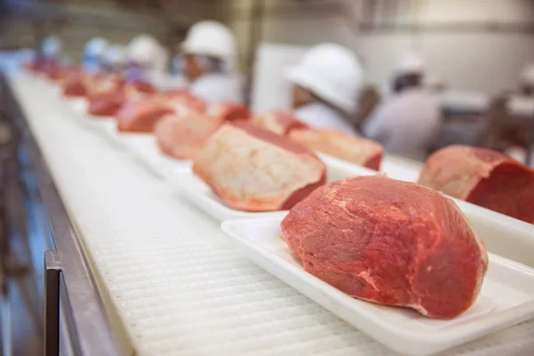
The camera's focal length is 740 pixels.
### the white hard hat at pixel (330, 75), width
22.3 cm

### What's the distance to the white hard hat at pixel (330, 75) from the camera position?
250.8 cm

